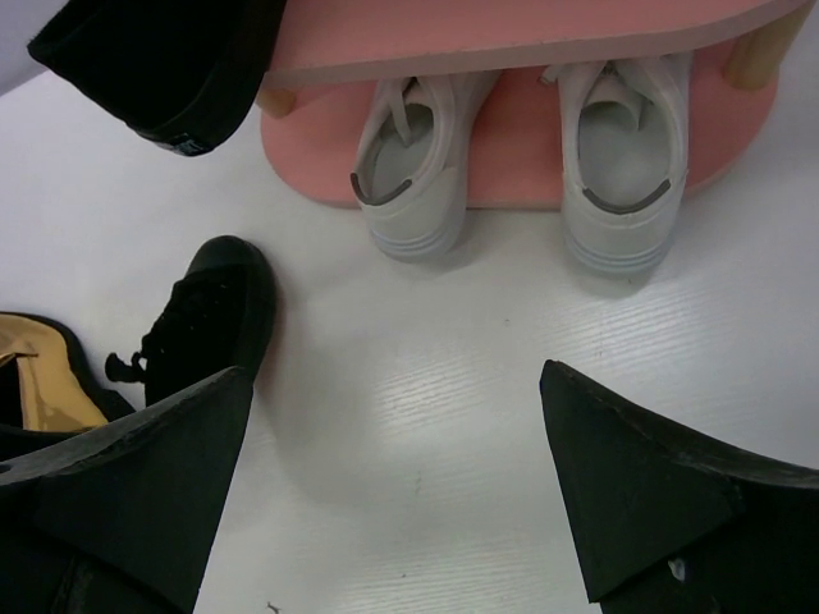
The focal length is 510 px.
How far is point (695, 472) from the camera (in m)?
0.070
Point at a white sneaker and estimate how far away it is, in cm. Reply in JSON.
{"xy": [407, 178], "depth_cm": 30.2}
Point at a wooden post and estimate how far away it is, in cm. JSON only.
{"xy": [760, 50], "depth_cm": 29.6}
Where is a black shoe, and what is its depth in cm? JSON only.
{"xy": [174, 67], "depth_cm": 21.0}
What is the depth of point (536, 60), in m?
0.211
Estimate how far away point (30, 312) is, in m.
0.534
